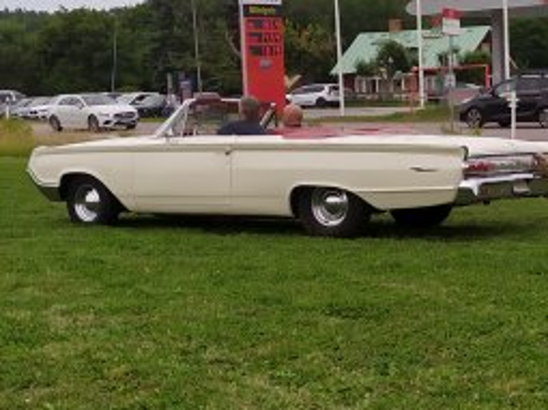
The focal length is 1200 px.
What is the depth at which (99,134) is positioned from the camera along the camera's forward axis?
4217 centimetres

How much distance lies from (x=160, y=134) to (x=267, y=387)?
6.54 metres

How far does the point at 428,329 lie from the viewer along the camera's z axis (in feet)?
19.9

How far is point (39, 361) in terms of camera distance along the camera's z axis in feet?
18.6

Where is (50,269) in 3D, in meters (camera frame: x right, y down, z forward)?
(-1.56, 0.46, 8.68)

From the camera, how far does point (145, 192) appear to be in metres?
11.3

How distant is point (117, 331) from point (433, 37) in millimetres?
58014

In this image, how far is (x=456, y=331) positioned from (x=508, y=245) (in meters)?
3.44

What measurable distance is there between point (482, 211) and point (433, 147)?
275cm

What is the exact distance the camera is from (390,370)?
208 inches

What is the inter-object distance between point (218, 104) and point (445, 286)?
4.50 m

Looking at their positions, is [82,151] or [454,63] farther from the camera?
[454,63]

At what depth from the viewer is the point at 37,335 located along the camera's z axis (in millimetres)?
6269

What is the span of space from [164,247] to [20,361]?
13.5 feet

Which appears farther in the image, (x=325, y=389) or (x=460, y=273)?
(x=460, y=273)

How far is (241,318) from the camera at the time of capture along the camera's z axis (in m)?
6.55

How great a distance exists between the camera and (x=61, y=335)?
6259 mm

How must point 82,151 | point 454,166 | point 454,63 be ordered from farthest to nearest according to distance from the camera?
point 454,63, point 82,151, point 454,166

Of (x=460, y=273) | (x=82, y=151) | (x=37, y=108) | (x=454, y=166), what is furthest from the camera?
(x=37, y=108)

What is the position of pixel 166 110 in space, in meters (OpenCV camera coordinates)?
(-4.63, -4.12, 54.01)

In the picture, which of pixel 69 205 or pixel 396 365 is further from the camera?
pixel 69 205

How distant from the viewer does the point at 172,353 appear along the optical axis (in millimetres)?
5805

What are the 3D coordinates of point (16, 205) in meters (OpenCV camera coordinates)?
(-2.99, 0.01, 14.51)
